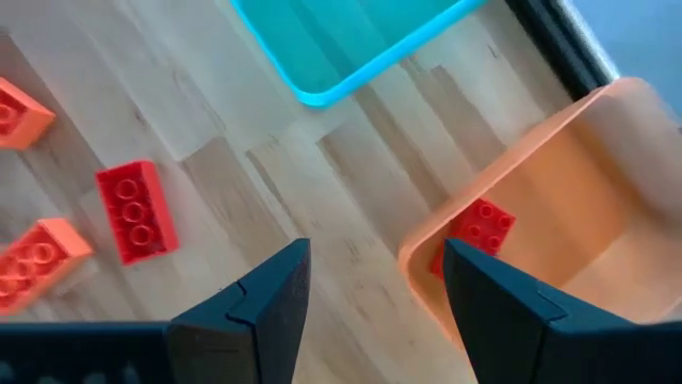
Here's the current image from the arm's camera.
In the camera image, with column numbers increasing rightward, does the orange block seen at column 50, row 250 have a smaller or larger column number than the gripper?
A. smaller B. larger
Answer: A
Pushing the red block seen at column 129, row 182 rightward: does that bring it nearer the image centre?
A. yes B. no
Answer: A
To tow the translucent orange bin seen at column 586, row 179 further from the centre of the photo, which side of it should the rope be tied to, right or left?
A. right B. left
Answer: A
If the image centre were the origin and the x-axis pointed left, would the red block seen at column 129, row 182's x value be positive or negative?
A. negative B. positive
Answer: B
